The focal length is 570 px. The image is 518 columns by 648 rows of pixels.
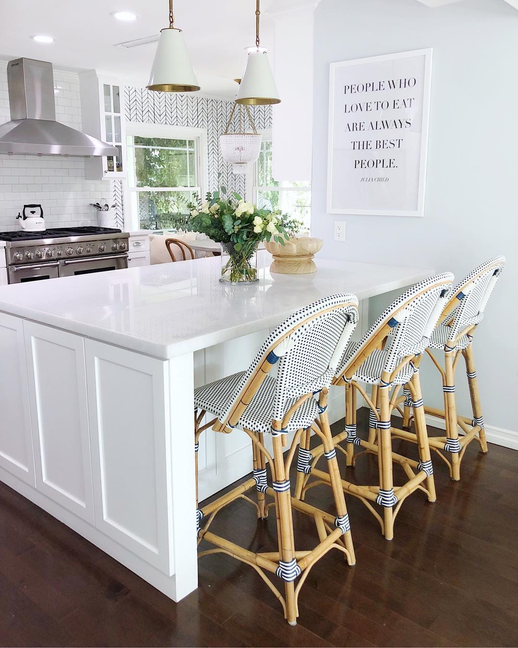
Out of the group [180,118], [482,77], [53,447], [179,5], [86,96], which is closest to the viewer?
[53,447]

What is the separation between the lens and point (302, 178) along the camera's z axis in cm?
366

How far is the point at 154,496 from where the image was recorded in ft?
6.02

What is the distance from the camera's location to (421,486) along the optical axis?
2580 millimetres

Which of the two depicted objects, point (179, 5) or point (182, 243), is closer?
point (179, 5)

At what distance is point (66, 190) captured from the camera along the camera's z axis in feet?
19.5

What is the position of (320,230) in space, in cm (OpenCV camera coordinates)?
(39, -60, 364)

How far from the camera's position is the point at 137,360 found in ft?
5.78

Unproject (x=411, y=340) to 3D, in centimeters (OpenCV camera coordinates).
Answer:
(59, 6, 217)

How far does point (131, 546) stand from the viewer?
1.97 m

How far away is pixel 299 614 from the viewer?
5.95ft

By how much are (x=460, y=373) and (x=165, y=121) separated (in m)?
5.20

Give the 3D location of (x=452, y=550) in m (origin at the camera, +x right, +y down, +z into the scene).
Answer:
(0.73, 0.86, 2.14)

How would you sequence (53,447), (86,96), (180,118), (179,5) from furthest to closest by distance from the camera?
(180,118) > (86,96) > (179,5) > (53,447)

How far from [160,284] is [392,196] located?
148cm

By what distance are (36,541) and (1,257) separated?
3294 millimetres

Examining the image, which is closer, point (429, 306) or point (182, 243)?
point (429, 306)

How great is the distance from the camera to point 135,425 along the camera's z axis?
1849mm

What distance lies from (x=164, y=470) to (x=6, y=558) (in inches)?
32.3

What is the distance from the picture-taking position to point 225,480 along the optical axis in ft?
8.37

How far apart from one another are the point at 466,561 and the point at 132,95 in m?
6.05

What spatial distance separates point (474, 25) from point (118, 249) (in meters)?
3.98

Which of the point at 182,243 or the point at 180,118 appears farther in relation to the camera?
the point at 180,118
